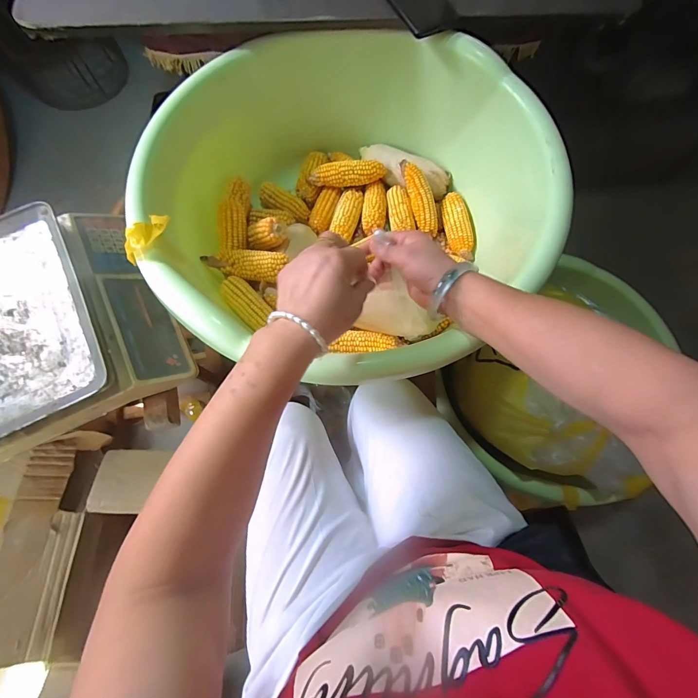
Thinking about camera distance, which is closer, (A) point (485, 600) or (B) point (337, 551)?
(A) point (485, 600)

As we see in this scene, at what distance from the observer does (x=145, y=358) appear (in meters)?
0.536

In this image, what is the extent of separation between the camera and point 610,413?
273 millimetres

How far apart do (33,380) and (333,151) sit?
64.1 centimetres

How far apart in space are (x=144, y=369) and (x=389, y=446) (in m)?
0.387

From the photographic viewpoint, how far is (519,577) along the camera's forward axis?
0.221 m

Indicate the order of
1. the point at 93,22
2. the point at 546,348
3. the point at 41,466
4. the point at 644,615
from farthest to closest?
the point at 41,466
the point at 93,22
the point at 546,348
the point at 644,615

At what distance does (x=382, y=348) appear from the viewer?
50.6cm

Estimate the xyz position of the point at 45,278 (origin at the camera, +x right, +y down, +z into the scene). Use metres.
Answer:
(-0.455, -0.106, 0.515)

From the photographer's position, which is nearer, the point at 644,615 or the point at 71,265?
the point at 644,615

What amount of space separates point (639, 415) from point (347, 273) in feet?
0.819

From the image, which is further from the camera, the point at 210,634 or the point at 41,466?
the point at 41,466

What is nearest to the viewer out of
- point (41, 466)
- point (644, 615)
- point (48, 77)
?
point (644, 615)

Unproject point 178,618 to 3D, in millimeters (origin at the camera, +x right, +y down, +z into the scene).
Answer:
(-96, 153, 194)

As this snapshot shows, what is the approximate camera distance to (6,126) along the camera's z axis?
110.7 cm

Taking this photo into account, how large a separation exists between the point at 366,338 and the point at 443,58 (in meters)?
0.449

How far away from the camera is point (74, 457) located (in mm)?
790

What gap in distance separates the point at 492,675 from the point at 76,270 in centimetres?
67.4

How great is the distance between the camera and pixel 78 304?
0.507 metres

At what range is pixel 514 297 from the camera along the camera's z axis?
32.5 cm

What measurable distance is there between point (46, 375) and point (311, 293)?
45.3cm

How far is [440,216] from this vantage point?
0.653 metres

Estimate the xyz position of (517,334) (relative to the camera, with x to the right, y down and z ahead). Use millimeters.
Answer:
(156, -13, 318)
